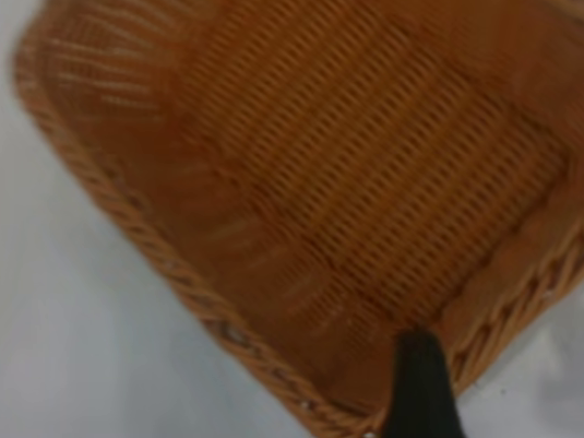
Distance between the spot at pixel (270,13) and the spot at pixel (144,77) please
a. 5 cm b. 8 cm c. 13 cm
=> b
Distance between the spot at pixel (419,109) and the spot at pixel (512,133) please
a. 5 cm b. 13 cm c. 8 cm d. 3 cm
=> a
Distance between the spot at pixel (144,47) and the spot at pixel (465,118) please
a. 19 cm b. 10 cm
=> a
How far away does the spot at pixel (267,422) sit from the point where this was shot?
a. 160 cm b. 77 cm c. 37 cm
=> c
